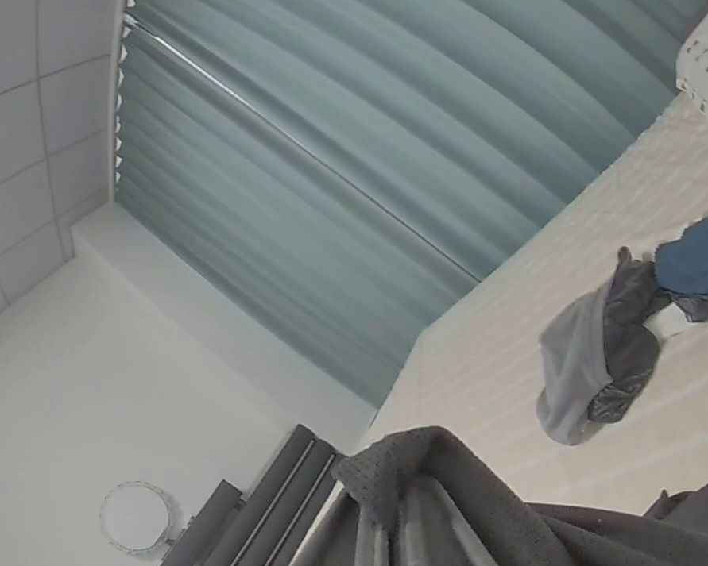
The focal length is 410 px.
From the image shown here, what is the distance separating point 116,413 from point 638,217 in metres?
3.34

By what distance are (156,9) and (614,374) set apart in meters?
2.63

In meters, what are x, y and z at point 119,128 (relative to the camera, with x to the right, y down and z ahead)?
(-1.733, -1.114, 2.678)

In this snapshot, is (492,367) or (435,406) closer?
(492,367)

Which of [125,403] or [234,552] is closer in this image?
[234,552]

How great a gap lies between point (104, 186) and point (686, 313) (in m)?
3.71

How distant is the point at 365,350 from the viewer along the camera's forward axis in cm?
280.0

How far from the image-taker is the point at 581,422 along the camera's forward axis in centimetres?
53.0

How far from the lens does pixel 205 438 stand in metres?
2.95

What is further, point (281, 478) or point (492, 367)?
point (281, 478)

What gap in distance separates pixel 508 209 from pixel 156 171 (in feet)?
7.85

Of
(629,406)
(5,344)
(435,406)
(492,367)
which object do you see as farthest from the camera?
(5,344)

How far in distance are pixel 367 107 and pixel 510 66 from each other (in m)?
0.65

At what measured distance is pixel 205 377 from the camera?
10.430 feet

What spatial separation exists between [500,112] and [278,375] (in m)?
2.42

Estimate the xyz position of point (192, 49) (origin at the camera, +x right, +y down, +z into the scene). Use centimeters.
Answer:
(-88.9, -125.0, 196.0)

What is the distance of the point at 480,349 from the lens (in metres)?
1.17

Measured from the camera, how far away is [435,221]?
1.91 meters

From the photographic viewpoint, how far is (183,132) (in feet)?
7.79

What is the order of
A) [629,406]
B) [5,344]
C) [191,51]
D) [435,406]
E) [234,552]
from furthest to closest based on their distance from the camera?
[5,344], [234,552], [191,51], [435,406], [629,406]

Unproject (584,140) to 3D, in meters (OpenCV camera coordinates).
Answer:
(0.874, -0.541, 1.371)

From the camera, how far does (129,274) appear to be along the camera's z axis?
3015 mm

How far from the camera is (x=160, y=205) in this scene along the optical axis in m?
2.98
